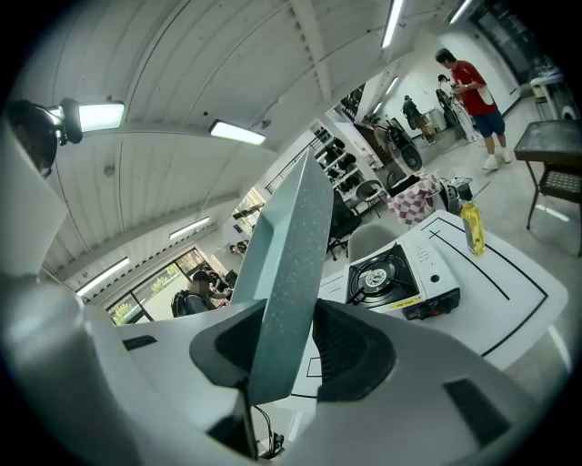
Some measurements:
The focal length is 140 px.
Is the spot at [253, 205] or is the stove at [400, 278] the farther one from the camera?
The spot at [253, 205]
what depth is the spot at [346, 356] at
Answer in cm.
6.2 cm
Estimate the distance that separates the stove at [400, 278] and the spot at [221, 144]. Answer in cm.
276.7 cm
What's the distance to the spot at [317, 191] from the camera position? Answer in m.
0.111 m
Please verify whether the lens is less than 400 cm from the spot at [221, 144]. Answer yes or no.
Yes
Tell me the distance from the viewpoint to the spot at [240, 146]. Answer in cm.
237.7 cm
